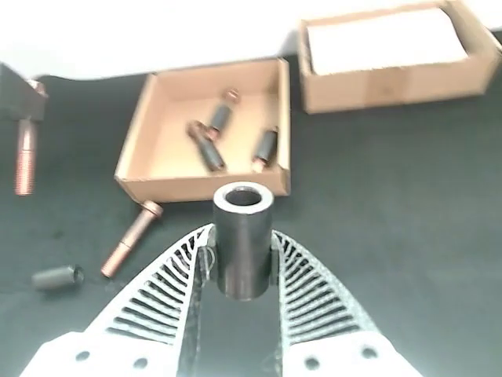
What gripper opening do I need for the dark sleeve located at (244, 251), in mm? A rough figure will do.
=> 19 mm
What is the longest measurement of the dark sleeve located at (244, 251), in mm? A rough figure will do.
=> 43 mm
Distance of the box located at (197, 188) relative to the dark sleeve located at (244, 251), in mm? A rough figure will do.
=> 209 mm
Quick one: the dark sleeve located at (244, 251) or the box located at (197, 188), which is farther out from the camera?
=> the box
